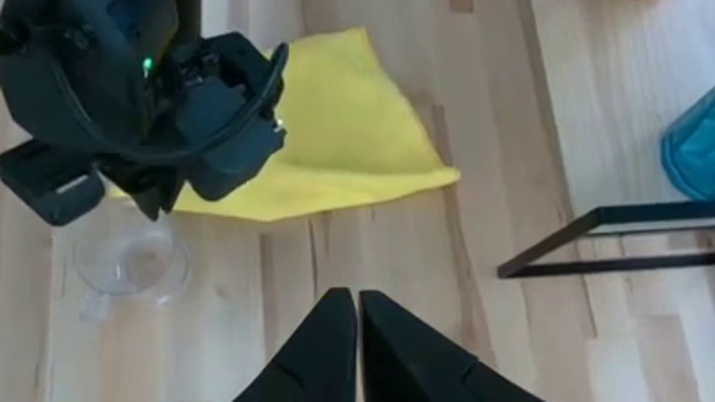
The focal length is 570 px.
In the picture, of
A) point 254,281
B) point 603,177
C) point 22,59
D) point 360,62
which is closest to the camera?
point 22,59

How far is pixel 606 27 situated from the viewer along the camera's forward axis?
15.97 inches

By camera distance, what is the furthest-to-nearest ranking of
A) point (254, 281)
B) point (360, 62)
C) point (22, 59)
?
point (360, 62) → point (254, 281) → point (22, 59)

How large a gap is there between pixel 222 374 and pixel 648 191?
1.096 ft

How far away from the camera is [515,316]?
49.2cm

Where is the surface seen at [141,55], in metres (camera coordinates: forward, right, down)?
(0.221, -0.085, -0.057)

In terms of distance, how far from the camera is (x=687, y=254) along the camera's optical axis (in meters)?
0.521

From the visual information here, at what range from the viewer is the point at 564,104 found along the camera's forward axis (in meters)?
0.386

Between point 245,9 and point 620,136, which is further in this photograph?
point 245,9

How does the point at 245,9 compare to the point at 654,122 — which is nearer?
the point at 654,122

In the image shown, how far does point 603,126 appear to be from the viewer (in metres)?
0.383

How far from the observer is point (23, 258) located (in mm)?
461

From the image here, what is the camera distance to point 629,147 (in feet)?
1.247

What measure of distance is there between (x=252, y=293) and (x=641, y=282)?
13.15 inches

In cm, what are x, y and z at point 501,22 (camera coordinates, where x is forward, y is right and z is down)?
(57.5, 13.9, -17.4)

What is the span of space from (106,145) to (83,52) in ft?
0.150

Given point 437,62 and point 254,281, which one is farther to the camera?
point 437,62

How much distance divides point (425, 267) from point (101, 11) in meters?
0.350

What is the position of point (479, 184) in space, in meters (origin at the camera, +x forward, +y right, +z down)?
(0.524, 0.108, -0.015)

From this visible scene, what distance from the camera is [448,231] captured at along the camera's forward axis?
507 mm

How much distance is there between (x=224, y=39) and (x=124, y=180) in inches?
3.86

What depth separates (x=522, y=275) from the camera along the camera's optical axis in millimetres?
501

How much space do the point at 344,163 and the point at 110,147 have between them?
0.892ft
